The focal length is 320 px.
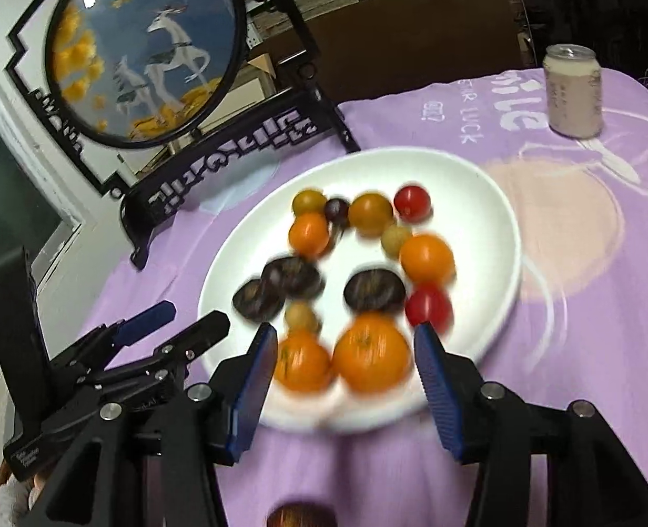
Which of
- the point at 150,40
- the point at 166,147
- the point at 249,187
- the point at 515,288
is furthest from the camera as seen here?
the point at 166,147

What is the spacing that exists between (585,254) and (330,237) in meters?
0.21

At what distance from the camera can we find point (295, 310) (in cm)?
22.2

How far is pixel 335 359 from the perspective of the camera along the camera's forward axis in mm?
182

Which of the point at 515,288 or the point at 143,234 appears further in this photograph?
the point at 143,234

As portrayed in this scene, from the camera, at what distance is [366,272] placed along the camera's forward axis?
0.22m

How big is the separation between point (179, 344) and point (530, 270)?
226 mm

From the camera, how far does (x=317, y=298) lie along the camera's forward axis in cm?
25.6

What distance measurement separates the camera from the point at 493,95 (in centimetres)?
34.8

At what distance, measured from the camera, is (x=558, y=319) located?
0.522 feet

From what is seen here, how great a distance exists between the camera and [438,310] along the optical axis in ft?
0.58

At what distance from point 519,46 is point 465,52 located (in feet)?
0.59

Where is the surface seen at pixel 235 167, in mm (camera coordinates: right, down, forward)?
(-137, -146, 469)

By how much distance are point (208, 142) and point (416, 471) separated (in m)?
0.45

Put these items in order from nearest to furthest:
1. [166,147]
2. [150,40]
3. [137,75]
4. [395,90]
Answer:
[150,40], [137,75], [395,90], [166,147]

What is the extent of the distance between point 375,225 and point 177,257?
0.954 feet

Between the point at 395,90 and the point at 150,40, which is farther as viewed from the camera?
the point at 395,90

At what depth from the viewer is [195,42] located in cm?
31.7

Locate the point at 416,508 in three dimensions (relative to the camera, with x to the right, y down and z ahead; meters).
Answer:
(0.046, 0.133, 0.132)

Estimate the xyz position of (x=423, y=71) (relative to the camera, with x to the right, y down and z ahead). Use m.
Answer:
(0.309, -0.608, 0.862)

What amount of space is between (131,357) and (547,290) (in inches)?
16.07

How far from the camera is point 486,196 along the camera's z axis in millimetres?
213
